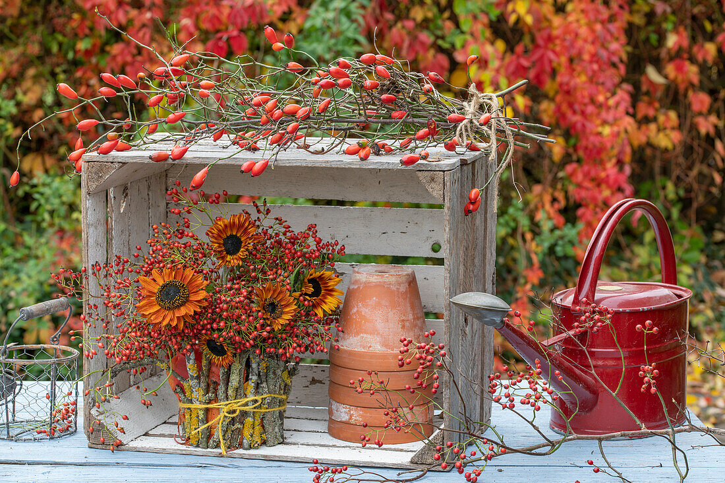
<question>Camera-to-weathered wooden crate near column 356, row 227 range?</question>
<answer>1.67 metres</answer>
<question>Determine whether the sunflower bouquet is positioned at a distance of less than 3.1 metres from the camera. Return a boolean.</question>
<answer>true</answer>
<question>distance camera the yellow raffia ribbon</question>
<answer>1.51 metres</answer>
